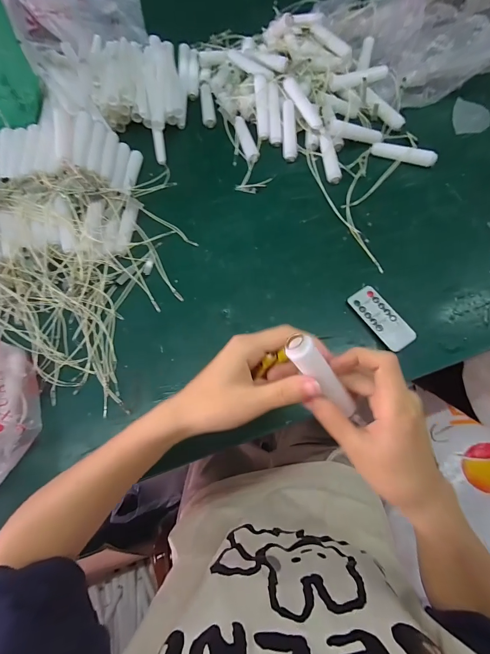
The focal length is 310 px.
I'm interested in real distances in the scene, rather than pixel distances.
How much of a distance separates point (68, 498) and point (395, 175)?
577 mm

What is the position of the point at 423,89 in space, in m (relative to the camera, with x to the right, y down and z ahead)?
(0.290, -0.387, 0.507)

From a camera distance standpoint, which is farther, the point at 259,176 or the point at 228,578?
the point at 259,176

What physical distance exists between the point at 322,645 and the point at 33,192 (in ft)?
1.76

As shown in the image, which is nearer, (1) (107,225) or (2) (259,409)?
(2) (259,409)

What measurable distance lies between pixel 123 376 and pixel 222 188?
310 millimetres

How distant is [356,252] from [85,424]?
400 millimetres

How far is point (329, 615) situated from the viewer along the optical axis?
0.787 ft

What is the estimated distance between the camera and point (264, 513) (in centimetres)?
47.3

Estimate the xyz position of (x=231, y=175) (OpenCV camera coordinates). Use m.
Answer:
(-0.020, -0.233, 0.480)

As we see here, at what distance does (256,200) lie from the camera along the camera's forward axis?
460 millimetres

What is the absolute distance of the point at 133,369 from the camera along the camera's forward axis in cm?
37.4

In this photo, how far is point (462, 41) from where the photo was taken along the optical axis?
1.590 ft

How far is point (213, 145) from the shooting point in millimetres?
516

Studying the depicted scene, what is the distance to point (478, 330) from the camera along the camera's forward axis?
14.71 inches

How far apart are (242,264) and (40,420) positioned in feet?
1.00

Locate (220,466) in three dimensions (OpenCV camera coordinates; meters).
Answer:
(-0.048, 0.271, 0.605)

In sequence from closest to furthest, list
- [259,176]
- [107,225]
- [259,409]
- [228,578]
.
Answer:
1. [259,409]
2. [228,578]
3. [107,225]
4. [259,176]

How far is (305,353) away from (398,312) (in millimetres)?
234

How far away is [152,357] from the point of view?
380 millimetres

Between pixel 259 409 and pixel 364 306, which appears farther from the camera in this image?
pixel 364 306

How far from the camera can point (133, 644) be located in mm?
247

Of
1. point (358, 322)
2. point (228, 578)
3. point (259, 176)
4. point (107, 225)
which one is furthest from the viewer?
point (259, 176)
